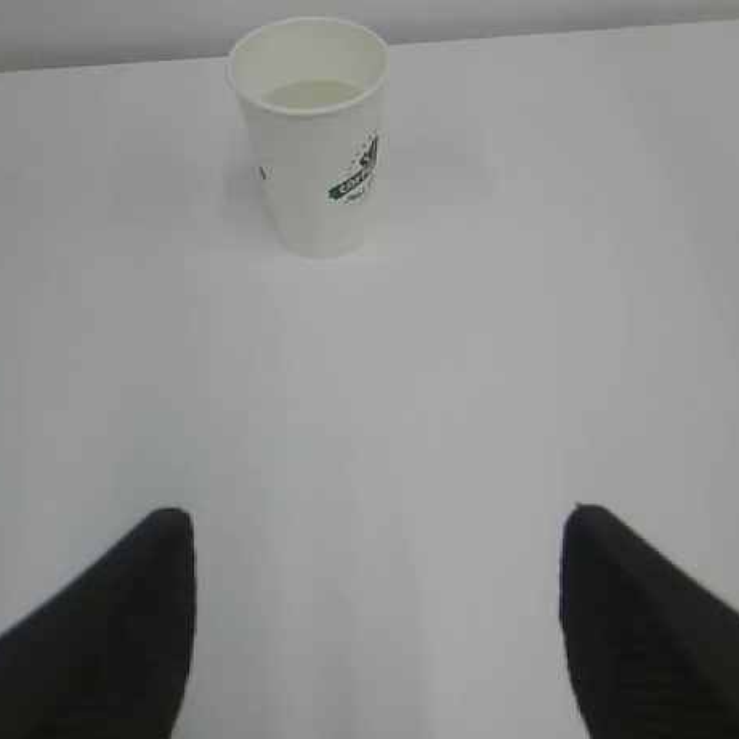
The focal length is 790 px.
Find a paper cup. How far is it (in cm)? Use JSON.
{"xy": [305, 76], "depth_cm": 45.0}
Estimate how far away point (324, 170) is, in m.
0.412
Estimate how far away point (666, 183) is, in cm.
51.1
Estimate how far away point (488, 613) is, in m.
0.340
